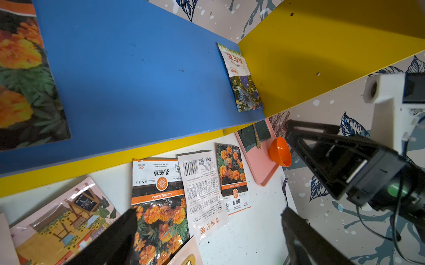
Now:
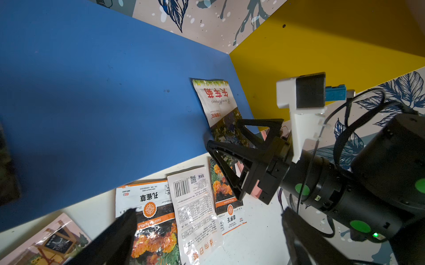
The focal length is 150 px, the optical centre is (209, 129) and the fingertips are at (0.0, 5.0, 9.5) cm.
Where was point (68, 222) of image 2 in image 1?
[93, 185]
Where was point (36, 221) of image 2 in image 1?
[67, 181]
